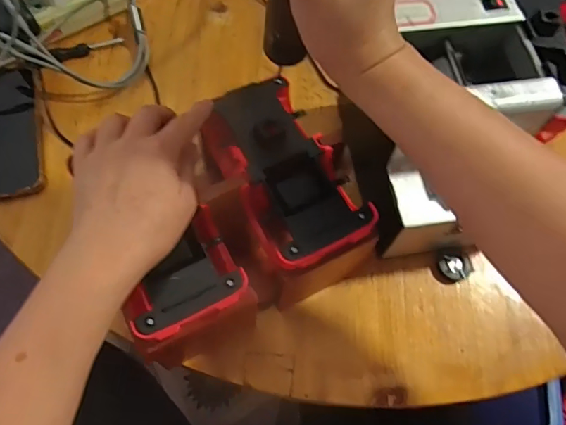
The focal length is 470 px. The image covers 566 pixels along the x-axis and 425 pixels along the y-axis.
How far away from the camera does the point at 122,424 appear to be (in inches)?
21.49

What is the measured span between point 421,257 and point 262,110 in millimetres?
204

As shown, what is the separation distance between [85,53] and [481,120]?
0.430 meters

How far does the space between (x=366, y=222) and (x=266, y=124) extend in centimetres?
10.3

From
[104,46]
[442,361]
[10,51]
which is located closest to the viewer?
[442,361]

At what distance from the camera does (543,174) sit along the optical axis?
0.252 m

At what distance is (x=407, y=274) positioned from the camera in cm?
43.7

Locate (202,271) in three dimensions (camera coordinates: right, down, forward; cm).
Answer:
(-5.3, 3.9, 31.3)

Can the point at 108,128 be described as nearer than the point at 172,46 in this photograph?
Yes

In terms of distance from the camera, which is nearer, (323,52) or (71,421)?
(323,52)

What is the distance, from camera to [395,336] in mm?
414

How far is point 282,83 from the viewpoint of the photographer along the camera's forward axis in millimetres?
391

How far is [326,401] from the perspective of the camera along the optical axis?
0.392 meters

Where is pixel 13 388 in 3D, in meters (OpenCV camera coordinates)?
(-0.142, 0.093, 0.249)

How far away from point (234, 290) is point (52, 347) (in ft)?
0.367

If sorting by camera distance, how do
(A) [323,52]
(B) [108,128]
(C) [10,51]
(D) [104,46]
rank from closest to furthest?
(A) [323,52] → (B) [108,128] → (C) [10,51] → (D) [104,46]

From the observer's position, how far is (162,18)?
545mm

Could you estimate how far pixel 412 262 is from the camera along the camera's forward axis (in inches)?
17.30

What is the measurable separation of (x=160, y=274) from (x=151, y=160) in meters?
0.078

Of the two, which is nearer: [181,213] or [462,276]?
[181,213]

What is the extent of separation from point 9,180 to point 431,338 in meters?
0.434

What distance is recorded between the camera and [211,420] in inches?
43.60

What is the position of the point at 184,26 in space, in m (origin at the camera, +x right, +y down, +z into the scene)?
(-0.114, -0.214, 0.543)
